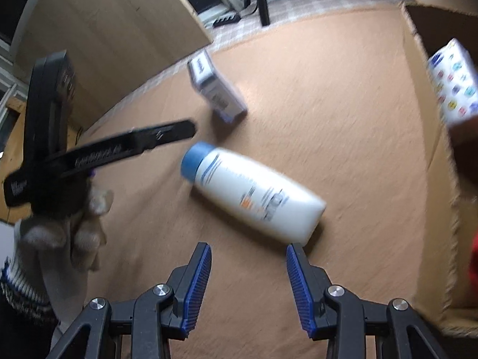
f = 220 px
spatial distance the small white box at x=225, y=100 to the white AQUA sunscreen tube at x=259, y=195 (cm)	12
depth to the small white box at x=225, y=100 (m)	0.21
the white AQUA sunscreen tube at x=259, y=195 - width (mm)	45
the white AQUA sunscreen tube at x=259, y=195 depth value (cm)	16
